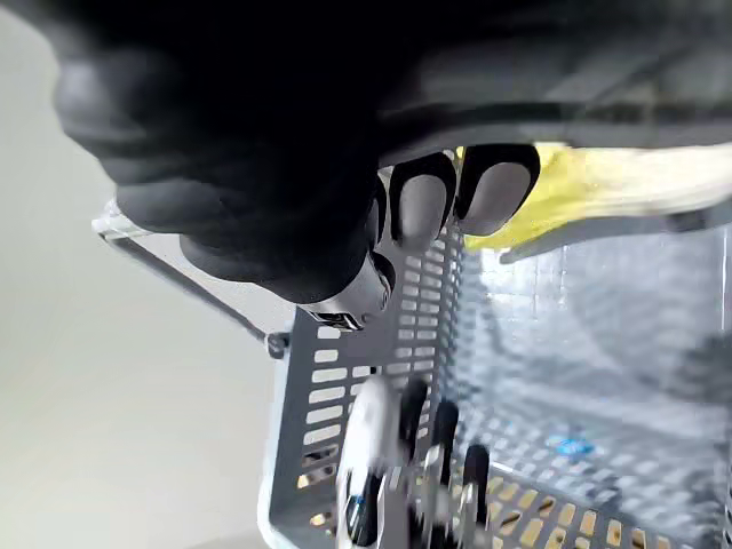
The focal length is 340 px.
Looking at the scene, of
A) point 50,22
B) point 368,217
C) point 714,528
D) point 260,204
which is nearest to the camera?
point 50,22

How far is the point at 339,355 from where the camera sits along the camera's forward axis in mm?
279

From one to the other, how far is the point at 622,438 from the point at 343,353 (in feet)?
0.770

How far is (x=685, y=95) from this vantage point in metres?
0.071

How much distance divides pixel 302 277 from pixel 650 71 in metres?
0.084

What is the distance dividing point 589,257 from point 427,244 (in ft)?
0.808

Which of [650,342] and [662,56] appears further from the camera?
[650,342]

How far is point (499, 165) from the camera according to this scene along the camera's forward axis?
0.090 metres

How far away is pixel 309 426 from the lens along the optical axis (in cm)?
27.5

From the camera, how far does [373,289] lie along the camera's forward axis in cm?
10.4

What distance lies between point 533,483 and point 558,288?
17.2 centimetres

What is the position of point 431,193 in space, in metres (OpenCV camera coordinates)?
(0.021, -0.026, 0.094)

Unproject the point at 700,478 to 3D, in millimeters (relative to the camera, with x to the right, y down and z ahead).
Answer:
(245, 136, 237)

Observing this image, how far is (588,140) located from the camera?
8.1cm

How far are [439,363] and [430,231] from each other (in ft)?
0.915

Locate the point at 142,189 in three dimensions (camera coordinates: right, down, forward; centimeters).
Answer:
(-3.7, -1.7, 5.9)

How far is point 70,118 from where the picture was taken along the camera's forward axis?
4.9 centimetres

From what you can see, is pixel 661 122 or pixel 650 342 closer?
pixel 661 122

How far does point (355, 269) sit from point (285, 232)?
0.97 inches

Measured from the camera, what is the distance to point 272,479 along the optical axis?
265 millimetres

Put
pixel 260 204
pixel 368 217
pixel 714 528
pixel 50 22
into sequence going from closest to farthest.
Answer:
1. pixel 50 22
2. pixel 260 204
3. pixel 368 217
4. pixel 714 528

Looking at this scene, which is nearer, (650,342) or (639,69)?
(639,69)

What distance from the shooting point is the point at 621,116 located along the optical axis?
0.075 metres
